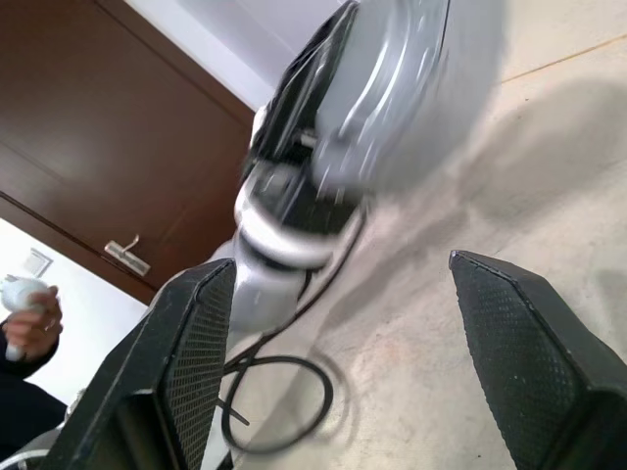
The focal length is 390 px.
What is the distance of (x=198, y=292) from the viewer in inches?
2.94

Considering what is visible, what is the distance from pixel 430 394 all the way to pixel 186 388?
6.67 inches

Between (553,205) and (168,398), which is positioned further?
(553,205)

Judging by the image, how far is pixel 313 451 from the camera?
24.9 centimetres

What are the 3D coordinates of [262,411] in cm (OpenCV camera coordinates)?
(-3.9, 15.2, 32.9)

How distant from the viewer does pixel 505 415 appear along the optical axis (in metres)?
0.076

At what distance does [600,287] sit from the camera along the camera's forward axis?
0.498 ft

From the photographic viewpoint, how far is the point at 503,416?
0.076 m

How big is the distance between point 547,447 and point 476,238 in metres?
0.185

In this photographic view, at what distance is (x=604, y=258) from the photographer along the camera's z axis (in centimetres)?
15.7

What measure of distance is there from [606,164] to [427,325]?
0.408 ft

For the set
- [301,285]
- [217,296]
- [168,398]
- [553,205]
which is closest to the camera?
[168,398]

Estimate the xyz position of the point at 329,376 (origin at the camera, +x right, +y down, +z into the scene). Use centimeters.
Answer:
(1.6, 10.4, 28.3)

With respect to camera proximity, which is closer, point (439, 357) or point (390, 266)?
point (439, 357)

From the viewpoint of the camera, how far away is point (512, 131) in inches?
10.49

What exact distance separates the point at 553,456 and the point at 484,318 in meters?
0.029

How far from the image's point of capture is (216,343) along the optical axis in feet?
0.274

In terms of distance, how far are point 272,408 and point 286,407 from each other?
21mm

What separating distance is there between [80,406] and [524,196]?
23.3 centimetres

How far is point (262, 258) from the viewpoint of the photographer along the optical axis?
0.217 meters

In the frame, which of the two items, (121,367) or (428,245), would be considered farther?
(428,245)

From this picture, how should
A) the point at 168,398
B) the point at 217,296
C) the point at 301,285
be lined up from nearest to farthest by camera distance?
1. the point at 168,398
2. the point at 217,296
3. the point at 301,285

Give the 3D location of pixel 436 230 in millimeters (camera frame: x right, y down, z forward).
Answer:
(91, -3, 273)
